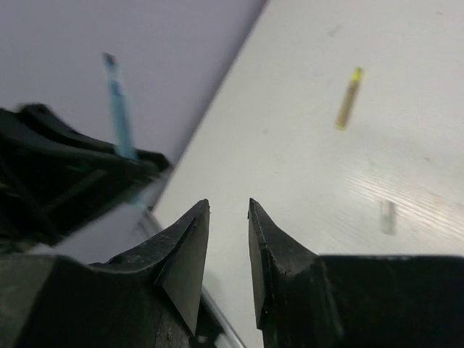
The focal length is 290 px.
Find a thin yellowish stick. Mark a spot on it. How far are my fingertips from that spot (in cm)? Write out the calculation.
Where the fingertips would meet: at (227, 207), depth ≈ 14.9 cm
Thin yellowish stick: at (350, 96), depth ≈ 44.7 cm
Forward = object depth - fingertip depth = 44.7 - 14.9 = 29.8 cm
Right of the fingertips ≈ 18.3 cm
Down from the fingertips ≈ -13.8 cm
Distance = √(forward² + right² + down²) = √(29.8² + 18.3² + (-13.8)²) = 37.6 cm
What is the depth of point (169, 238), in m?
0.094
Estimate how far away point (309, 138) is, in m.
0.476
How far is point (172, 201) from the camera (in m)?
0.702
